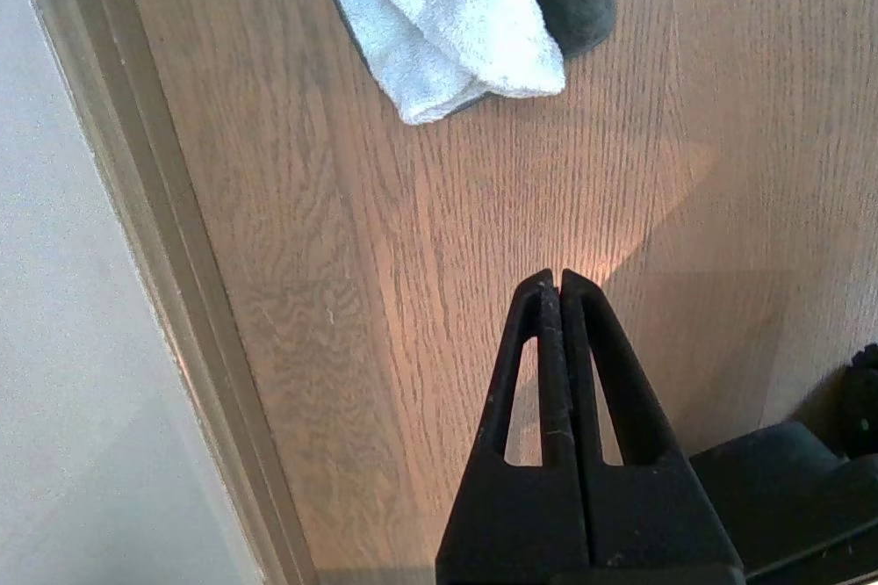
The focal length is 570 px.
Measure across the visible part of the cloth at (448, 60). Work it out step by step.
Actual size ~ 14.2 cm
Edges: (365, 60), (562, 60)
Size in pixels = 562 - 365 = 197 px
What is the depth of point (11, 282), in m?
0.310
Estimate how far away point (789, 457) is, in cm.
47.0
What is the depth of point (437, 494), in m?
0.634
